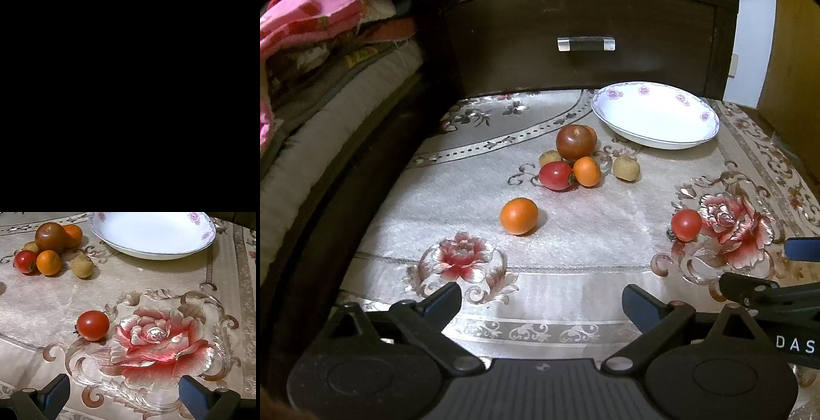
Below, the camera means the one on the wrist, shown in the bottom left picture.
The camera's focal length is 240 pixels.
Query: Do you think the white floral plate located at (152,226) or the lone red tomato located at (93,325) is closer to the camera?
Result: The lone red tomato
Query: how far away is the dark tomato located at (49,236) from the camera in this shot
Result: ~26.1 centimeters
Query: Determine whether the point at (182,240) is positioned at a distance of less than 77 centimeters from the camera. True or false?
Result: True
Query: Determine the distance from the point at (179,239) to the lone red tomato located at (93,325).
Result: ~19.8 centimeters
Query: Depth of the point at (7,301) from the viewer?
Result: ~24.4 centimeters
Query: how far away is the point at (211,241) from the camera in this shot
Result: ~27.7 centimeters
